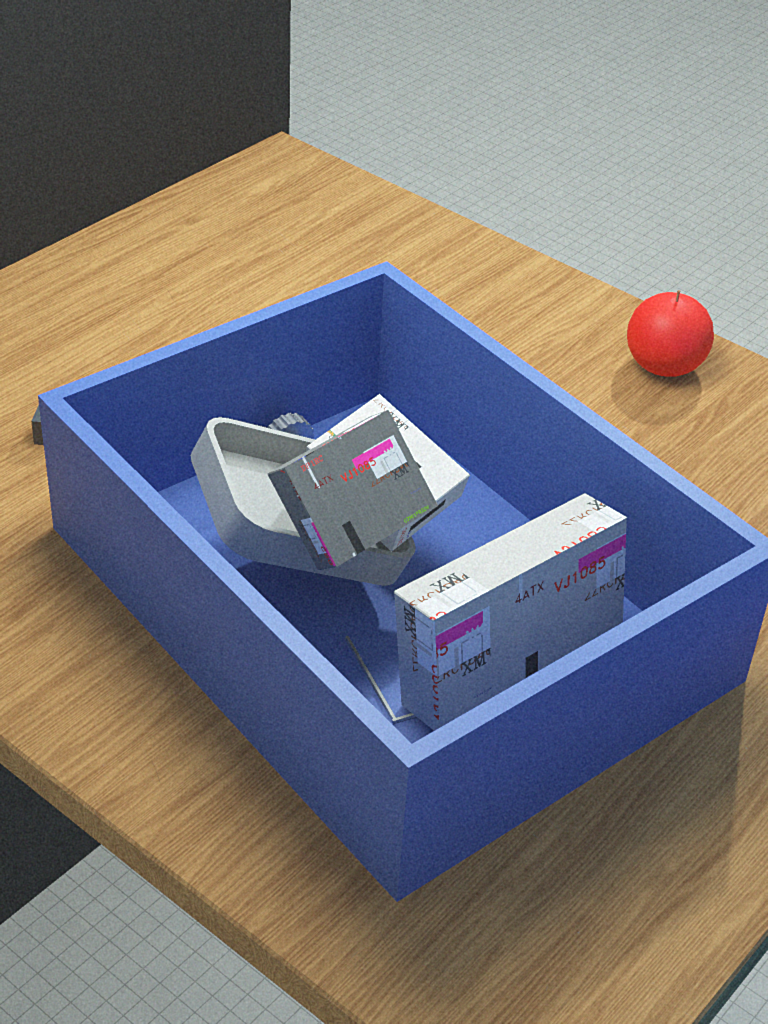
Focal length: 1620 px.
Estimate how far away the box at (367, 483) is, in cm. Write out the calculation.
True size ≈ 8.8 cm
Endpoints: (294, 524), (413, 458)
Size in pixels = sqrt((413 - 294)^2 + (524 - 458)^2) = 136 px
Depth = focal length * true size / size in pixels = 1620 * 8.8 / 136 = 104.8 cm
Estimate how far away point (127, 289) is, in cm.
141.0
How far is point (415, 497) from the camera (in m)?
1.041
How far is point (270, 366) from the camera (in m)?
1.206
